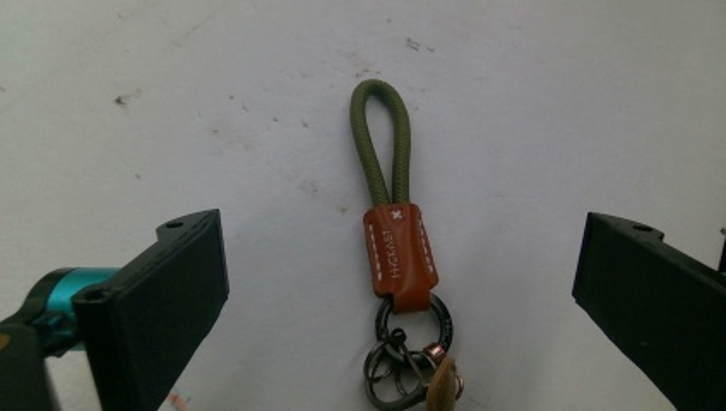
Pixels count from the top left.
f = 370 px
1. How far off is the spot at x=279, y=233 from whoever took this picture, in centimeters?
around 15.2 cm
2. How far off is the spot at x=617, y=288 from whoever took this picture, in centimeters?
around 8.4 cm
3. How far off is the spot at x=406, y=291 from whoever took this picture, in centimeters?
around 13.2 cm
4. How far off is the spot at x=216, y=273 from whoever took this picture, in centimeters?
around 9.2 cm
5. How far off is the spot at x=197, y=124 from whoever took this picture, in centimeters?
around 17.2 cm
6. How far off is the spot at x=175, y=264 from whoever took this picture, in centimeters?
around 7.4 cm
